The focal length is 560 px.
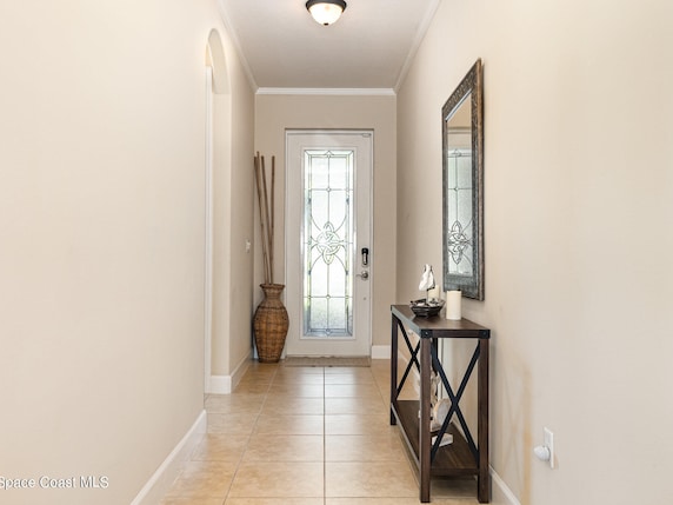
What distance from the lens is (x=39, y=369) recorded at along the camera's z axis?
52.5 inches

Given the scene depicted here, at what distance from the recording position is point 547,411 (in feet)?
6.07

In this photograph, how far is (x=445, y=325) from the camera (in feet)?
8.18

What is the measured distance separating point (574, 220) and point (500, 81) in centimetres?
91

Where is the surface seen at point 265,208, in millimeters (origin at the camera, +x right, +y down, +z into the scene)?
(-696, -426, 5490)

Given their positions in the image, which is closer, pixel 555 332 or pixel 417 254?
pixel 555 332

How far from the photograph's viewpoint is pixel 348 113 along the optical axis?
5637 mm

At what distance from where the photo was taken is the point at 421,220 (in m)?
4.13

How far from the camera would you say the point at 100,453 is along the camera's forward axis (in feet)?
5.58

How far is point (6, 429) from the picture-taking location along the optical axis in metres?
1.21

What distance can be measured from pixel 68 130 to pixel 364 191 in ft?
14.2

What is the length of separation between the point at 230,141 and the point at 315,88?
1.71m

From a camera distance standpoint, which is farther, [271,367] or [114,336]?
[271,367]

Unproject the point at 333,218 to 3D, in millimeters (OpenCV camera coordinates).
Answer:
(-31, -344, 5680)

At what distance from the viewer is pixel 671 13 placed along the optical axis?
1.20 m

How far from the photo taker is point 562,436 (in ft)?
5.71

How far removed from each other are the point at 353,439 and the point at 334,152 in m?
3.30

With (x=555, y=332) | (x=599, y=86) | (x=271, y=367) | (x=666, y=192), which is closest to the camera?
(x=666, y=192)

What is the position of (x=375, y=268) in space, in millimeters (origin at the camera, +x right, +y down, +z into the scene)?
(393, 164, 5638)

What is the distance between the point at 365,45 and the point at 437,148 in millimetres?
1361

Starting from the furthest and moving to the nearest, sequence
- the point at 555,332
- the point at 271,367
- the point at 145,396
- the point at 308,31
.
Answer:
the point at 271,367
the point at 308,31
the point at 145,396
the point at 555,332

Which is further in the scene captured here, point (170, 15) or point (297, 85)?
point (297, 85)

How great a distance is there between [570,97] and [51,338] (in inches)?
62.0
